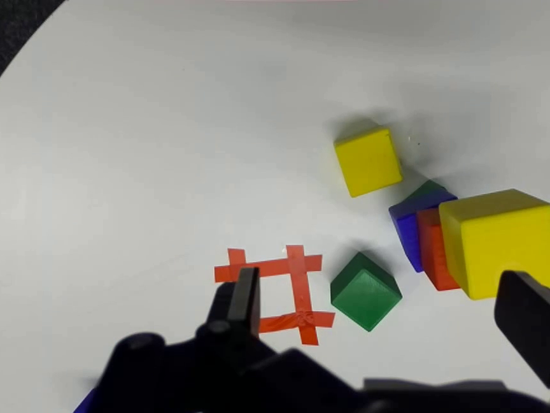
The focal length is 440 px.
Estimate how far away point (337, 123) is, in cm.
42.6
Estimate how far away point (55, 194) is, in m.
0.464
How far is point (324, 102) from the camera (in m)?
0.422
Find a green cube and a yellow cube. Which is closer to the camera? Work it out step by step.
Green cube: pixel (365, 294), depth ≈ 41.5 cm
Yellow cube: pixel (496, 224), depth ≈ 23.9 cm
Comparison: 23.9 < 41.5
Answer: yellow cube
